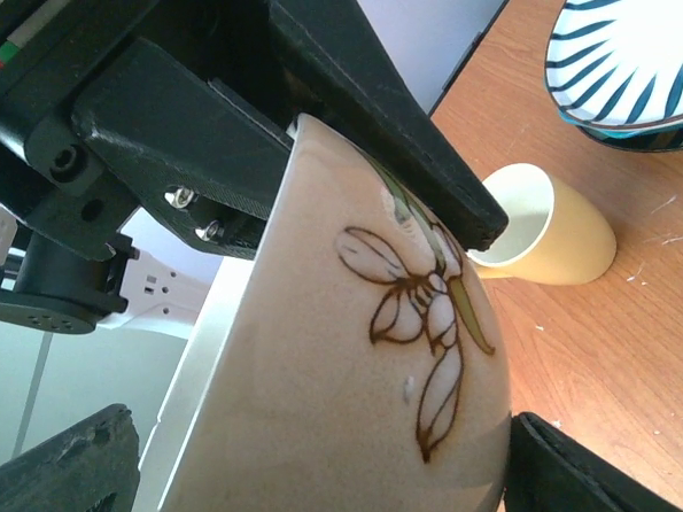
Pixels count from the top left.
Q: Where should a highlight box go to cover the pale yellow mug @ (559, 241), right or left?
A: Right.
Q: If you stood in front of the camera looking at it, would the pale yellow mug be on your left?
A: Yes.
